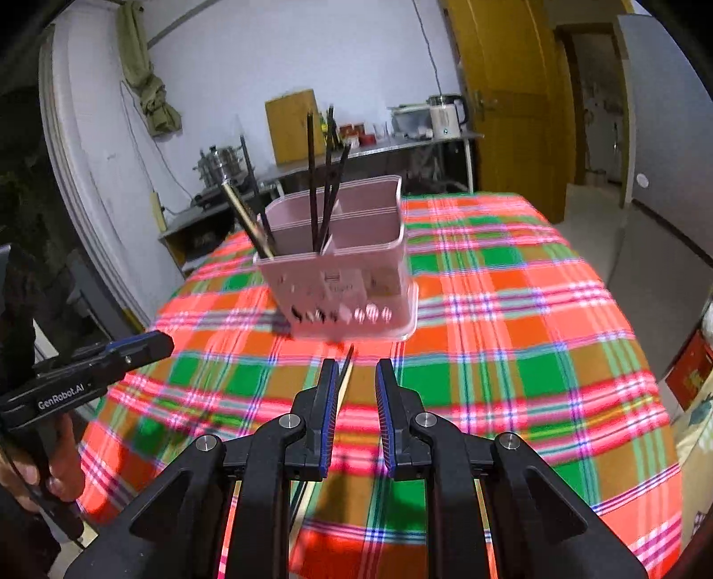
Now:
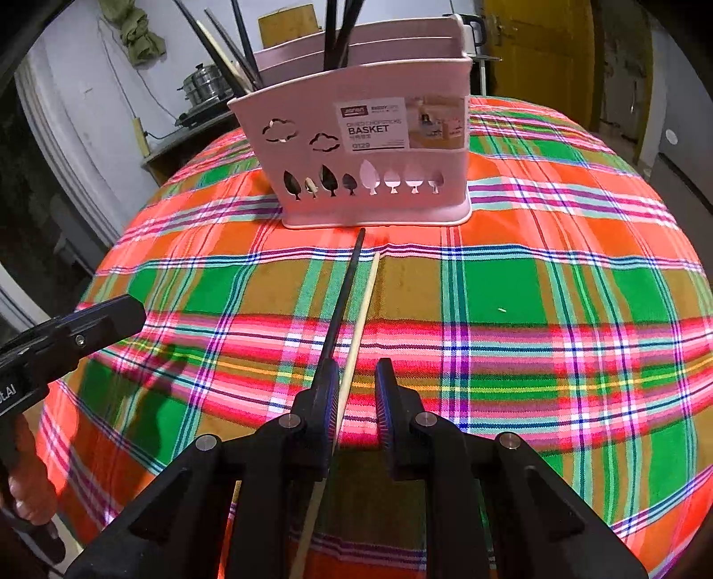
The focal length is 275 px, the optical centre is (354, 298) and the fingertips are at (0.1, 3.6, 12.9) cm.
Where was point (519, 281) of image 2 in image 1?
[436, 379]
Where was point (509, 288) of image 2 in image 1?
[429, 384]
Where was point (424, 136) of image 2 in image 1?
[375, 292]
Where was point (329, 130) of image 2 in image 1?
[318, 286]
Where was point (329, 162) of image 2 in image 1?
[319, 304]
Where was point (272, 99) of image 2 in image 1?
[282, 266]
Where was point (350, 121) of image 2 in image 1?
[330, 284]
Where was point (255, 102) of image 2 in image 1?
[272, 267]
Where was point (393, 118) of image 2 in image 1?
[355, 282]
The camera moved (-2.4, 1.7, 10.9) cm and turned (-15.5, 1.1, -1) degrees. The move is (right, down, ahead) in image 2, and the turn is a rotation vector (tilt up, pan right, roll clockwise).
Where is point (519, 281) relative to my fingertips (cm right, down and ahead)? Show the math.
Match in image 1: (436, 379)
Lens distortion: too large to triangulate
Estimated depth ~ 13.4 cm
Right of the camera ~ 9.2 cm
Down from the camera ~ -1.0 cm
Offset = (right, down, depth) - fingertips = (9.2, -1.0, 13.4) - (0.1, 3.6, 12.9) = (9.1, -4.6, 0.5) cm
Would closing now pinch that exact spot? no
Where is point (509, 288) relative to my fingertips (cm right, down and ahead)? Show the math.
Match in image 1: (429, 384)
Lens distortion: too large to triangulate
Estimated depth ~ 13.4 cm
Right of the camera ~ 8.5 cm
Down from the camera ~ -0.5 cm
Offset = (right, down, depth) - fingertips = (8.5, -0.5, 13.4) - (0.1, 3.6, 12.9) = (8.4, -4.1, 0.5) cm
Would closing now pinch that exact spot? no
